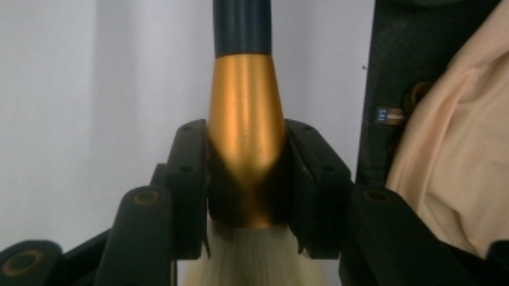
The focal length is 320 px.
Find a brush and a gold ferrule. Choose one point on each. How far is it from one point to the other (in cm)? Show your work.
Brush: pixel (264, 280), depth ~ 7.4 cm
Gold ferrule: pixel (250, 173), depth ~ 7.3 cm
Difference across the image ~ 2.5 cm
Depth difference = 7.4 - 7.3 = 0.1 cm
Distance = sqrt(difference across the image**2 + depth difference**2) = sqrt(2.5**2 + 0.1**2) = 2.5 cm
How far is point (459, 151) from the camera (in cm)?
21.9
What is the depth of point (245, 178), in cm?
7.4
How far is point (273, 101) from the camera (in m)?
0.075
